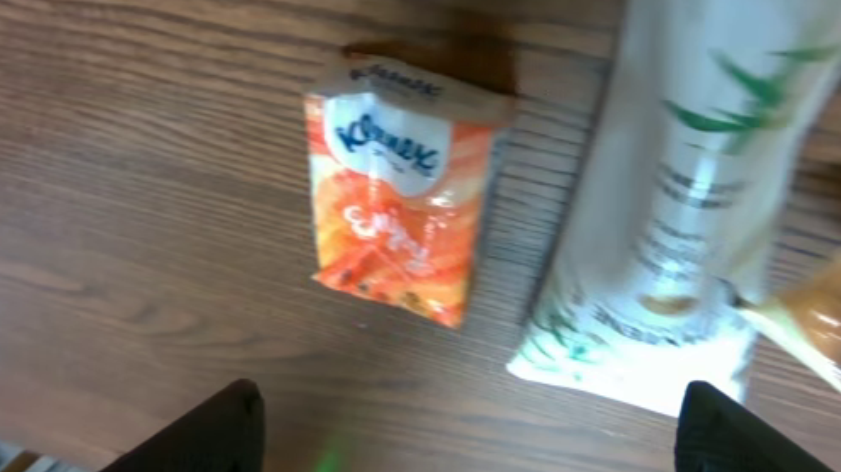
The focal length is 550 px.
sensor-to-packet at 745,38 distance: 0.09 m
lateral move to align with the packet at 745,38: right by 0.05 m
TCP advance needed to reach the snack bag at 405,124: 0.06 m
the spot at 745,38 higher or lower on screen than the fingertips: higher
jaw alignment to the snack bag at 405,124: left by 0.01 m, then up by 0.03 m
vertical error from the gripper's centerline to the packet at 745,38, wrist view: up by 0.06 m
